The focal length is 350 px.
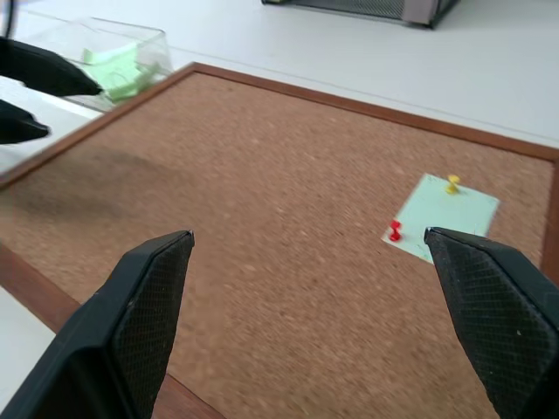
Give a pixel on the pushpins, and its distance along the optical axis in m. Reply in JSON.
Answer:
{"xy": [395, 230], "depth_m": 0.206}

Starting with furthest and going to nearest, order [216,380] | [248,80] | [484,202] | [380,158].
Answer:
1. [248,80]
2. [380,158]
3. [484,202]
4. [216,380]

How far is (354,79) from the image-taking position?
385 mm

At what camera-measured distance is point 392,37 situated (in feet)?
1.512

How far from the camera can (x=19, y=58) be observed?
0.215 m

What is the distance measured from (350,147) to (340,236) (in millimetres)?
95

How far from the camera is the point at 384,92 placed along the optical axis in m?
0.362

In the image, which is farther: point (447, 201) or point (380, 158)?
point (380, 158)

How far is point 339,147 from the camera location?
27.9cm

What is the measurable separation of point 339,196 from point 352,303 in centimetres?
8.2

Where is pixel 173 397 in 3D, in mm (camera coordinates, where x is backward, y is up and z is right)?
(-156, -86, -47)

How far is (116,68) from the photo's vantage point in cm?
34.3

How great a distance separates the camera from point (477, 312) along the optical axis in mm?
78

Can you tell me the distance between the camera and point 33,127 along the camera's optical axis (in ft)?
0.673

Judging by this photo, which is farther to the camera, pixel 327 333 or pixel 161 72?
pixel 161 72

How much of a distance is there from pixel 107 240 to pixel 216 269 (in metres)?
0.080

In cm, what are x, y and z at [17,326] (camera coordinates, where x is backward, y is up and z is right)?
(-19.0, -6.6, -14.4)

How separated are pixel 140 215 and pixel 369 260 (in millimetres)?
157
